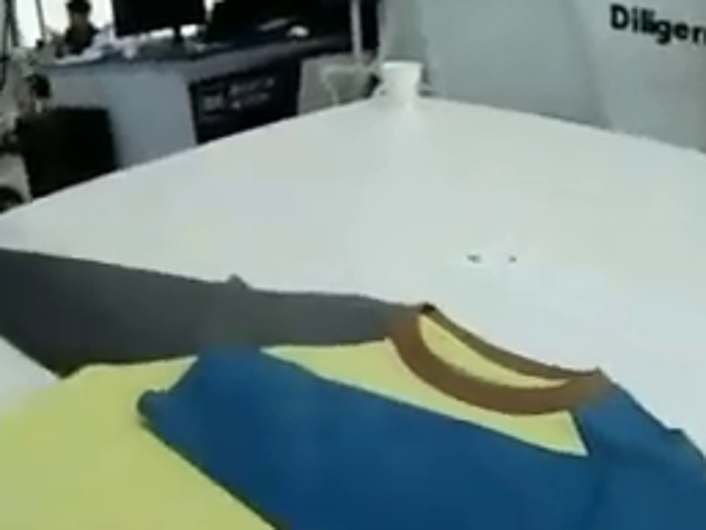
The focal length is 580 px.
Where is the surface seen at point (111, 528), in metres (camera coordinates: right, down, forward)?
(-0.101, 0.117, 0.221)

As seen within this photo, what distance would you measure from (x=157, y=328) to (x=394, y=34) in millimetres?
2569

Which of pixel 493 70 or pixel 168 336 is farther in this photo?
pixel 493 70

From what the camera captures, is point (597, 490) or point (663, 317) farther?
point (663, 317)

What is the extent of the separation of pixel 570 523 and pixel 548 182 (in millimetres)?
485

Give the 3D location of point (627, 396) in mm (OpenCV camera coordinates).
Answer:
(162, 70, 303)

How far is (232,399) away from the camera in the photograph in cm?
29.7

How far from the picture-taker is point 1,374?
316mm

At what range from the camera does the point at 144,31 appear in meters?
2.588

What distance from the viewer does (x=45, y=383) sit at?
12.29 inches

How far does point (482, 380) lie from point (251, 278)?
19.5cm

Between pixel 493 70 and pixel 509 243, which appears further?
pixel 493 70

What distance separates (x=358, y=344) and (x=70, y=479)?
0.183 m

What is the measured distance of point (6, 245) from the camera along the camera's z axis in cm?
49.7

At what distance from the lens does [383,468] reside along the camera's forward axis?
0.260m

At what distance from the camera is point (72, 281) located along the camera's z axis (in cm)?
42.6

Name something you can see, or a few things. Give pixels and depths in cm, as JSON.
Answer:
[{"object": "brown collar", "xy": [484, 363], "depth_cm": 33.5}, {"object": "grey sheet", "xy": [111, 308], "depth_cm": 38.8}, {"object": "blue sleeve", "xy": [468, 501], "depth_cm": 24.2}]

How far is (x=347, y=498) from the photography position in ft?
0.798
